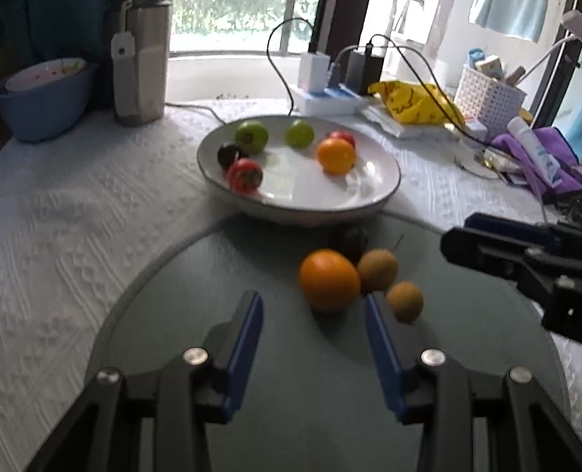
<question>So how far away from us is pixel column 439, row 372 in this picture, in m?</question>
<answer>That's 0.068 meters.</answer>
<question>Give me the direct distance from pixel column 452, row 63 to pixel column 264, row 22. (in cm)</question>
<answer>Best guess: 135.9 centimeters.</answer>
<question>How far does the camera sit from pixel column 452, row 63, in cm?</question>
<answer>170.8 centimeters or so.</answer>
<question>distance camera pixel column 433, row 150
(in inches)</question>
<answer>About 14.4 inches.</answer>
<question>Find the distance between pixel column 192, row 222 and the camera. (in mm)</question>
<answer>219 millimeters or so.</answer>
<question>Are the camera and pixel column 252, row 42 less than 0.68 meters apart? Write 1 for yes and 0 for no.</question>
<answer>0</answer>
